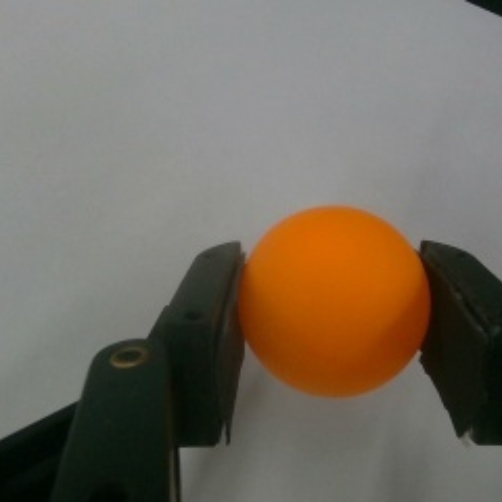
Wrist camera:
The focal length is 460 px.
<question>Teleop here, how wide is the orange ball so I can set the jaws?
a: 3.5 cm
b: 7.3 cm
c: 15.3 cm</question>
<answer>a: 3.5 cm</answer>
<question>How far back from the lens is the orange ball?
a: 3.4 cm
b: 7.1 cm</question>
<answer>b: 7.1 cm</answer>
